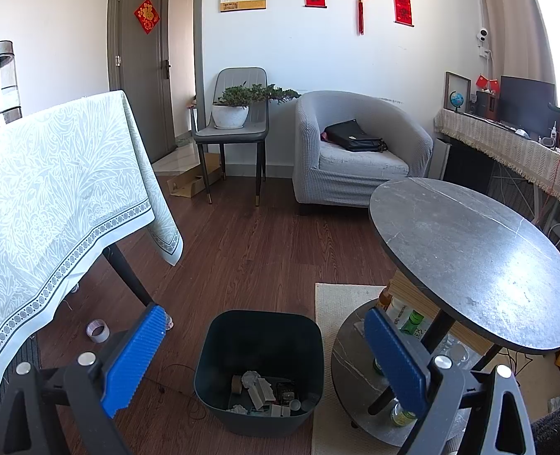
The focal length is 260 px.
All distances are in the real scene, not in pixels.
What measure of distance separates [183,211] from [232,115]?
0.63 m

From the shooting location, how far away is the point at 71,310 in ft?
2.41

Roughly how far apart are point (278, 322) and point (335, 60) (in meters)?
1.64

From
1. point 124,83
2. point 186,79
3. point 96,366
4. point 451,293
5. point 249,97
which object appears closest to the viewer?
point 96,366

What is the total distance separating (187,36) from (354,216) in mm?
2853

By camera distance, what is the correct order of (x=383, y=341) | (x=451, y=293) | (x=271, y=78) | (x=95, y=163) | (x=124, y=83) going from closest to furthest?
(x=383, y=341) → (x=451, y=293) → (x=95, y=163) → (x=271, y=78) → (x=124, y=83)

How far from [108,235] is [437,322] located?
1.835ft

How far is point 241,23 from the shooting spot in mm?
1308

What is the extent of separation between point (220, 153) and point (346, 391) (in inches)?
64.35

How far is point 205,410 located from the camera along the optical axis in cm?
52.7

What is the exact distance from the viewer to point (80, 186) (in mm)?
325

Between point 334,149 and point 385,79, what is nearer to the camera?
point 334,149

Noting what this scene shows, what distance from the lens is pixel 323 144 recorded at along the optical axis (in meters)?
1.39

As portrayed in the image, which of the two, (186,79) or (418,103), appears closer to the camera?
(418,103)

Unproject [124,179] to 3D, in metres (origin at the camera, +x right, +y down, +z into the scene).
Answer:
(-0.293, -0.093, 0.414)

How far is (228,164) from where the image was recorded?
6.086 feet

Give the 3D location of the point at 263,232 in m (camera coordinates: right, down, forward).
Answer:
(-0.083, 0.022, 1.263)

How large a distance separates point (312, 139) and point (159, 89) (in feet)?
6.63

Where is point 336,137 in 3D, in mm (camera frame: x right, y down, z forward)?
(328, -518, 1385)

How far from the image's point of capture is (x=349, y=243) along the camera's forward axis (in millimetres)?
1195

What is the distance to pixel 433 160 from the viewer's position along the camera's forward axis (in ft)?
5.22

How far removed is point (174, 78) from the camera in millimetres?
2334

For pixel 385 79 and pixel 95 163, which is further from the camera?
pixel 385 79
